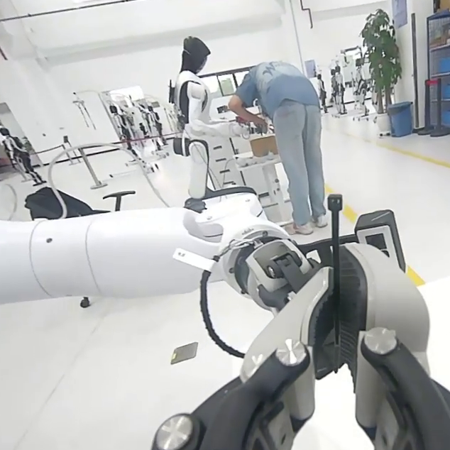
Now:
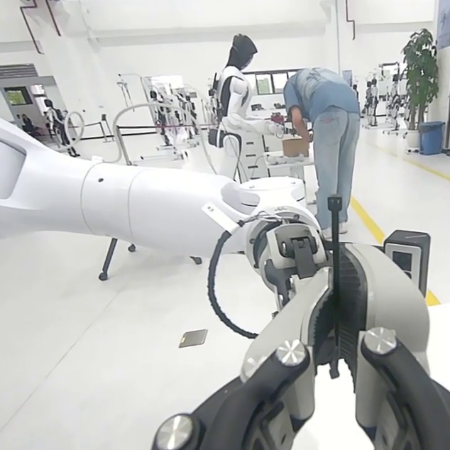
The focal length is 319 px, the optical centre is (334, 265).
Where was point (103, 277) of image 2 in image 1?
[85, 303]
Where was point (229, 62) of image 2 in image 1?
[183, 67]
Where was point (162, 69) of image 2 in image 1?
[119, 82]
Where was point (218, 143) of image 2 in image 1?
[184, 152]
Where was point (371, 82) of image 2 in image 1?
[335, 70]
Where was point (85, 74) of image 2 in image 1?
[38, 96]
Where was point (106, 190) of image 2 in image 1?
moved
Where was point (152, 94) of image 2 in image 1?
[113, 108]
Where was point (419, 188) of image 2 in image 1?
[395, 171]
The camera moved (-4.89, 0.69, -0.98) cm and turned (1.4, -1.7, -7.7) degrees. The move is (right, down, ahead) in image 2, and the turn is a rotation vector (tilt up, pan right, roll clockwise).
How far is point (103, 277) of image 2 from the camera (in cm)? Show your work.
Match in image 1: (85, 303)
Lens distortion: small
Corrected for the turn = (85, 303) rotated by (-1.4, 1.7, 7.7) degrees = (96, 278)
Disparity in x = 96 - 103 = -7 px, too small to triangulate
Estimated depth: about 224.8 cm
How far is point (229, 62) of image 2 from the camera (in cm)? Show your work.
Match in image 1: (183, 67)
Lens distortion: small
Corrected for the turn = (183, 67) rotated by (-1.4, 1.7, 7.7) degrees = (223, 63)
Disparity in x = 223 - 229 = -6 px, too small to triangulate
Estimated depth: about 248.2 cm
